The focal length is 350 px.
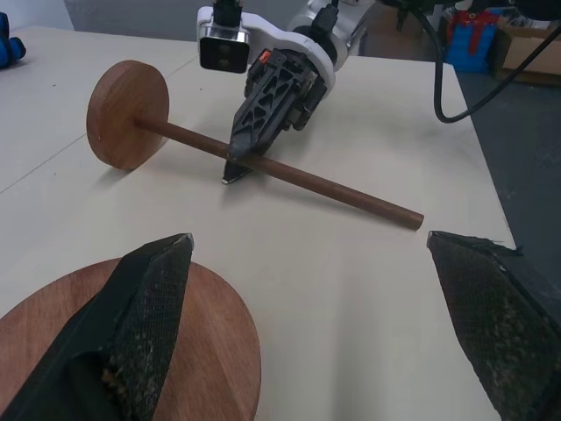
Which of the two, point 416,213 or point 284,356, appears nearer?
point 284,356

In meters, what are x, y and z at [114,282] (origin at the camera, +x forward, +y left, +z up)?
(0.067, 0.033, -0.014)

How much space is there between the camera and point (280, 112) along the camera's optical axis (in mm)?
258

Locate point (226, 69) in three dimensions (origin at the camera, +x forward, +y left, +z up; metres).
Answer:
(0.288, 0.047, 0.118)

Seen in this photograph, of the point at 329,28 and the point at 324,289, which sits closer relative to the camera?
the point at 324,289

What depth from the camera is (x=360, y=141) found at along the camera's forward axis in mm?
338

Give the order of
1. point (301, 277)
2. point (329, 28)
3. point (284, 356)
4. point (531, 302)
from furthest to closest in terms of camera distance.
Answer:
1. point (329, 28)
2. point (301, 277)
3. point (284, 356)
4. point (531, 302)

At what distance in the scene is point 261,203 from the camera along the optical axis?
0.265 meters

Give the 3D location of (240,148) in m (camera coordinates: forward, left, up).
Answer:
(0.238, 0.029, 0.043)

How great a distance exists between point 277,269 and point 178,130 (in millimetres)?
139

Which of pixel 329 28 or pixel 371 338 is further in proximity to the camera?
pixel 329 28

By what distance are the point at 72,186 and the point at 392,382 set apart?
276mm

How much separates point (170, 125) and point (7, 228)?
0.453 feet

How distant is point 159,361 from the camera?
74mm

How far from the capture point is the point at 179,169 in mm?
302

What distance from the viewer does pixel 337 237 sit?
23.8 cm

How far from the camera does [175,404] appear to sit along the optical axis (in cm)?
14.3

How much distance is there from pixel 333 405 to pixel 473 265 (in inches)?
4.34

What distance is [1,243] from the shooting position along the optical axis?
235 millimetres

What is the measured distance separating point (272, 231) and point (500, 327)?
180 millimetres

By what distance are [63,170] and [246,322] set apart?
0.777 feet

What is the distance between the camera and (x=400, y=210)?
241 mm

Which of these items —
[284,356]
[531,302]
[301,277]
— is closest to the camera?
[531,302]
